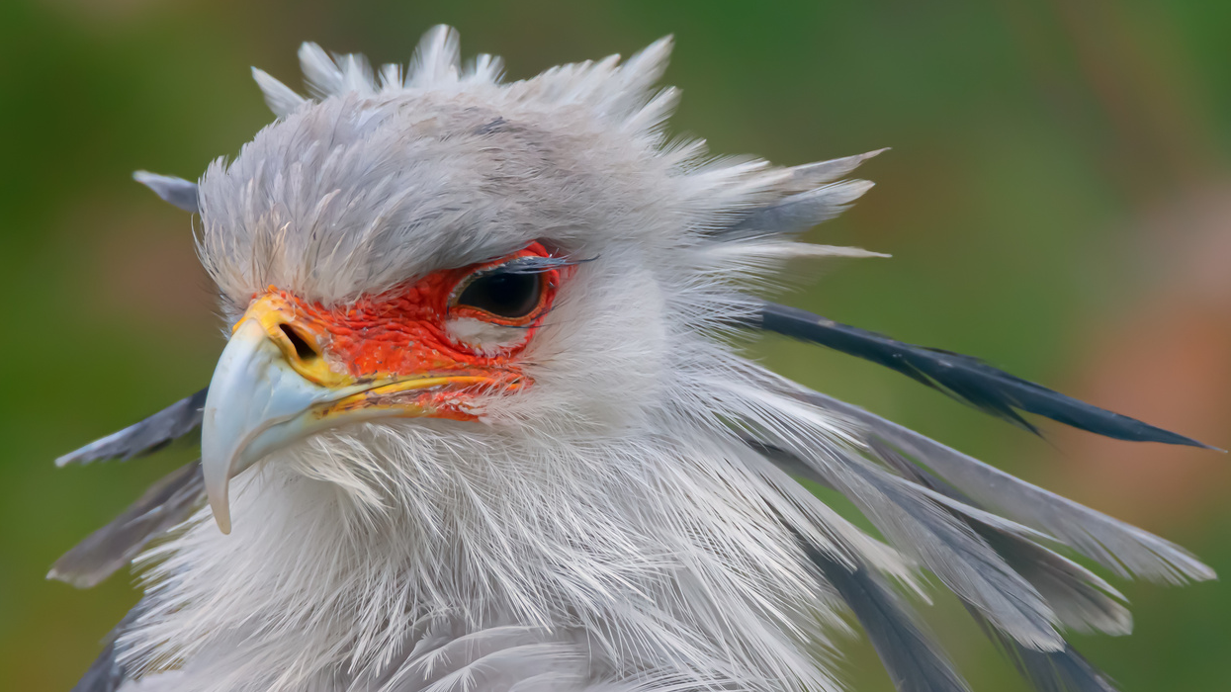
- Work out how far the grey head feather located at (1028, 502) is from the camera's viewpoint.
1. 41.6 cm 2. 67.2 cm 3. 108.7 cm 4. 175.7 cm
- 1. 41.6 cm
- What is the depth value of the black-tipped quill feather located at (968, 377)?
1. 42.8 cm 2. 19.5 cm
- 1. 42.8 cm
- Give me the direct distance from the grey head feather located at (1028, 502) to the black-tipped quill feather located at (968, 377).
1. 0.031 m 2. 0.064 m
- 1. 0.031 m
